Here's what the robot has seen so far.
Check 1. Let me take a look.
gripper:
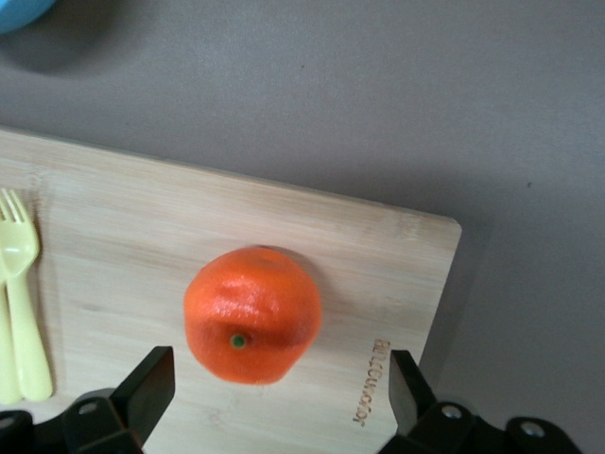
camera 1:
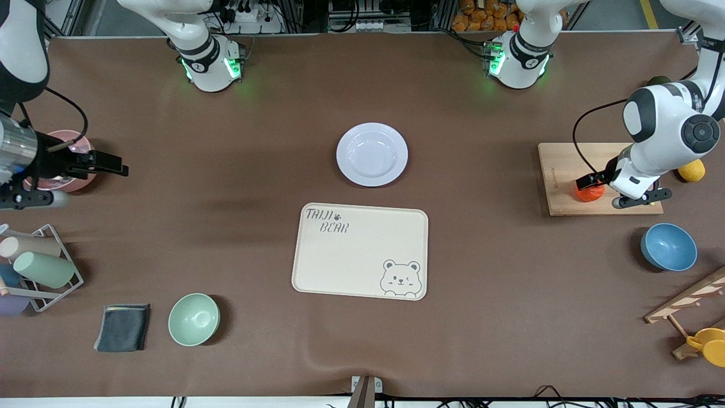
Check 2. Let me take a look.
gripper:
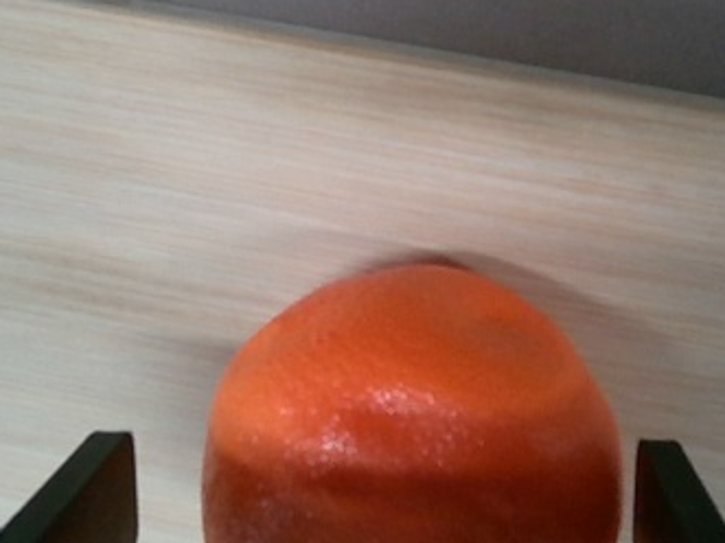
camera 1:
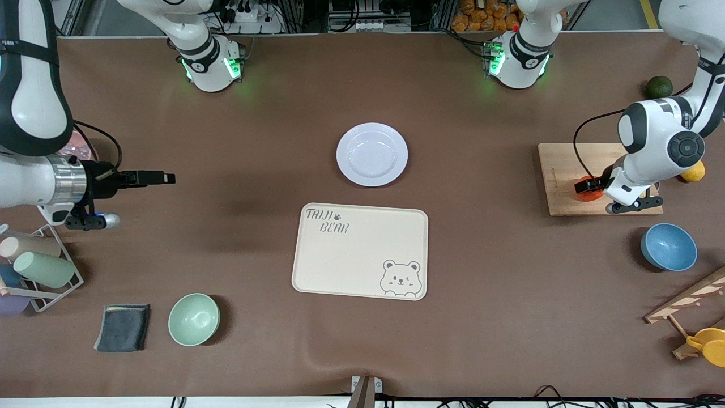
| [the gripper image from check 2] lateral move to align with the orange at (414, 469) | Right 0.7 cm. |
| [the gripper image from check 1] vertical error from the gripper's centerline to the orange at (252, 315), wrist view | Up 1.9 cm. |
